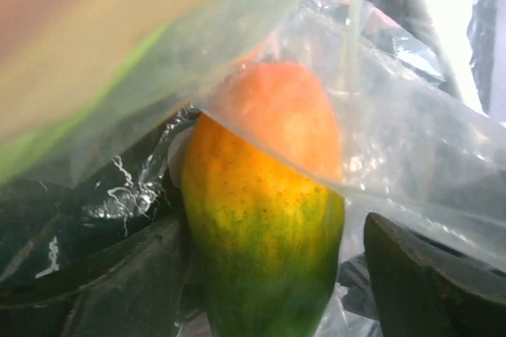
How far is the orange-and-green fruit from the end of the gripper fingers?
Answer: 33 mm.
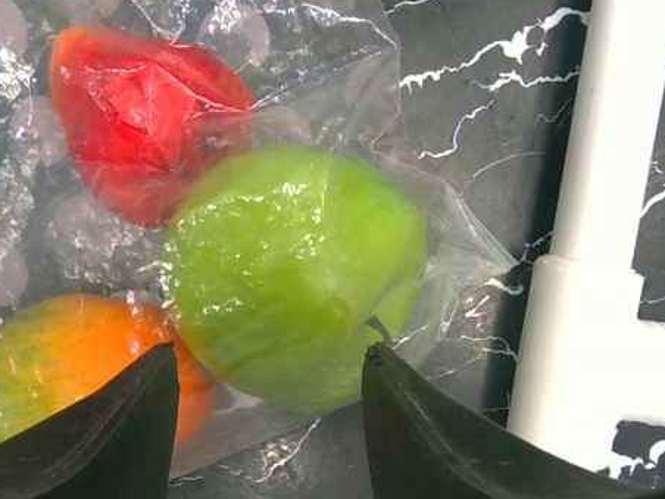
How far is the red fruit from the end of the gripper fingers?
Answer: 81 mm.
